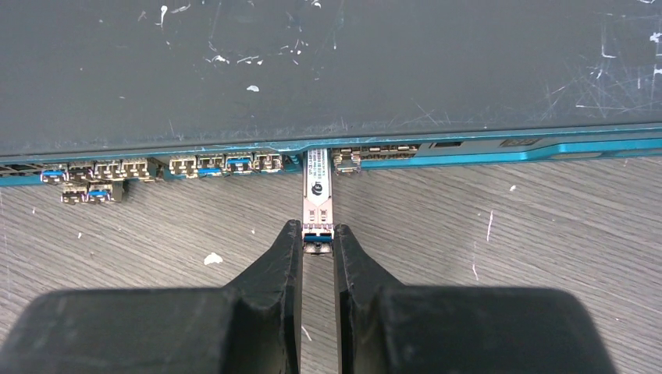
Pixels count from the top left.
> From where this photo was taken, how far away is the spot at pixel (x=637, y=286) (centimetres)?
17.1 cm, roughly.
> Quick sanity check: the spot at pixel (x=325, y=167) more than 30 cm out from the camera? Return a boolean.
false
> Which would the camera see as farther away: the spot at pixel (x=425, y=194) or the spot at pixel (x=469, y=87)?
The spot at pixel (x=425, y=194) is the farther one.
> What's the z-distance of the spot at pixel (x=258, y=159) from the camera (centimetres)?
Around 16.5 cm.
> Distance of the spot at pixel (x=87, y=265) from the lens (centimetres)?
I'd say 19.3 cm.
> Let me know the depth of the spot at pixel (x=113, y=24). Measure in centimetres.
The spot at pixel (x=113, y=24) sits about 17.2 cm away.
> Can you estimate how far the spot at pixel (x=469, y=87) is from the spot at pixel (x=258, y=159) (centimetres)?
That's roughly 10.4 cm.
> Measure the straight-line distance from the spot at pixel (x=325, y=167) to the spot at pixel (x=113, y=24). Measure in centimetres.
I'd say 13.5 cm.
